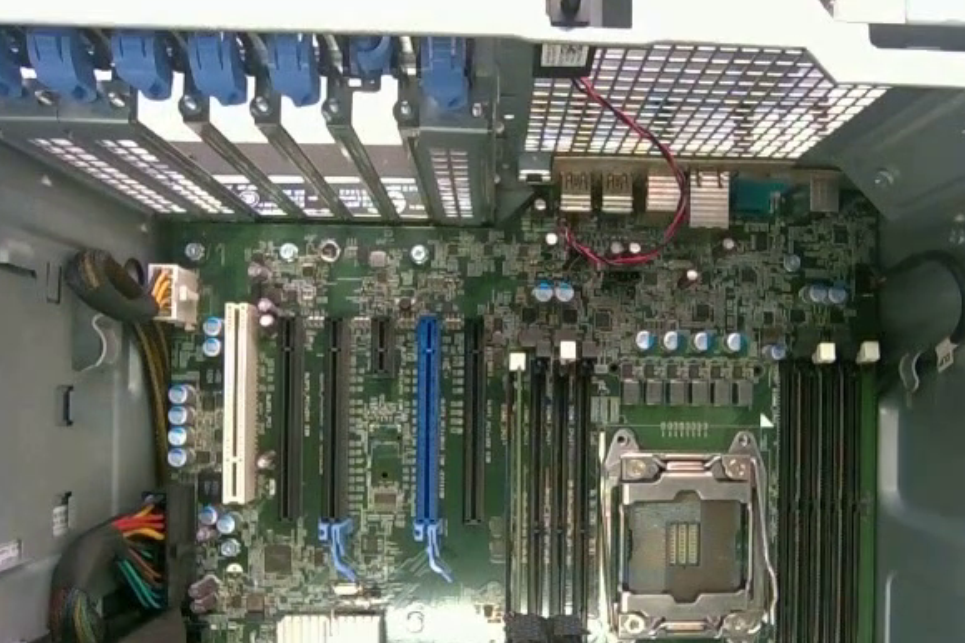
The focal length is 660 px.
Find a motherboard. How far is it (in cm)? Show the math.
Pixel: (453, 428)
Edges: (193, 484), (872, 466)
Size in pixels = sqrt((872 - 193)**2 + (484 - 466)**2) = 679 px
Actual size ~ 31.0 cm
Distance = focal length * actual size / size in pixels = 660 * 31.0 / 679 = 30.1 cm
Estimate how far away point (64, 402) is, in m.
0.23
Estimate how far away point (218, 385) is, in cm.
29.2
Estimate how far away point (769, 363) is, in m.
0.30
